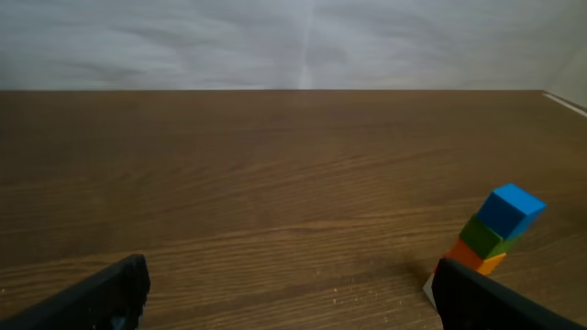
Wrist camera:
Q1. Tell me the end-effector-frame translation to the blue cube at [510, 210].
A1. 15.3cm to the right, 4.8cm down, 11.4cm forward.

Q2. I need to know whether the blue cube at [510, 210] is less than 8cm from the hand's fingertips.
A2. No.

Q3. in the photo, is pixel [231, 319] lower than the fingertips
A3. Yes.

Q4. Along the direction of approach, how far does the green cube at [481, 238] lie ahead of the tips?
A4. Approx. 12.3cm.

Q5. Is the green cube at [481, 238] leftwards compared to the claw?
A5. No.

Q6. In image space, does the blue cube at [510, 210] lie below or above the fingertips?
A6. Above.

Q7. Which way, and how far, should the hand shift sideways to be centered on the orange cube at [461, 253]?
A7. 14.2cm to the right.

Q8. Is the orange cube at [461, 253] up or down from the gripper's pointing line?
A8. Down.

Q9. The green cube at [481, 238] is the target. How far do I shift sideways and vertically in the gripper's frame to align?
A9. 14.7cm to the right, 8.2cm down.

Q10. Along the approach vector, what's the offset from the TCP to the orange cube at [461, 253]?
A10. Approx. 13.3cm.

